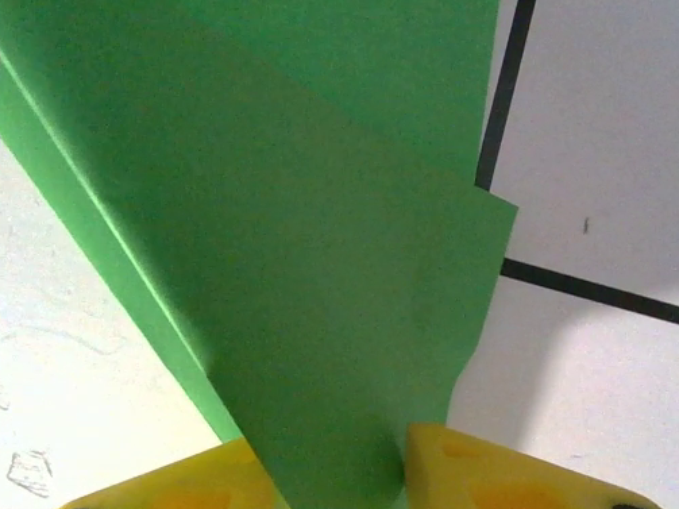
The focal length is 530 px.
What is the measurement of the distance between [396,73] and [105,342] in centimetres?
7.8

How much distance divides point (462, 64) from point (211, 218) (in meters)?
0.066

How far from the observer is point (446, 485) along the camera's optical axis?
0.226 feet

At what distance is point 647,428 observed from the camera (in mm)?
114

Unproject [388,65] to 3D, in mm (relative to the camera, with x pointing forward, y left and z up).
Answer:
(106, -10, 37)

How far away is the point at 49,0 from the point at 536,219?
0.312 feet

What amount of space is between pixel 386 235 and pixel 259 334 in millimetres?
30

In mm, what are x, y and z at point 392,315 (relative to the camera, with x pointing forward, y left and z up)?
(95, -9, -11)

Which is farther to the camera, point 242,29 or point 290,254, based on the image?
point 242,29

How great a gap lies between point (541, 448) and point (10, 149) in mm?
125

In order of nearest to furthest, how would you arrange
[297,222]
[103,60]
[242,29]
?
[103,60]
[297,222]
[242,29]

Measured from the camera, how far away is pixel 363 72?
0.105m

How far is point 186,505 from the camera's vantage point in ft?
0.233

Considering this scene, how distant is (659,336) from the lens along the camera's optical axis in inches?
4.53

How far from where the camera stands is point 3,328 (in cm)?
10.3

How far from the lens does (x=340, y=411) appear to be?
0.086 metres

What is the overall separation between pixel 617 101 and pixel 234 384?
0.101 metres

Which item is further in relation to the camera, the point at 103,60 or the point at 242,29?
the point at 242,29

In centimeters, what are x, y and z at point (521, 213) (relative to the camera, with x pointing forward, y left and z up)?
(11.4, -3.9, 0.9)

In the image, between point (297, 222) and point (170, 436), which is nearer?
point (297, 222)

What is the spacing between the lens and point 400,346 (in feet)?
0.315

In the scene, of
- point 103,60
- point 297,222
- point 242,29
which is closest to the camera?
point 103,60

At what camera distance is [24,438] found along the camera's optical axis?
10.2cm
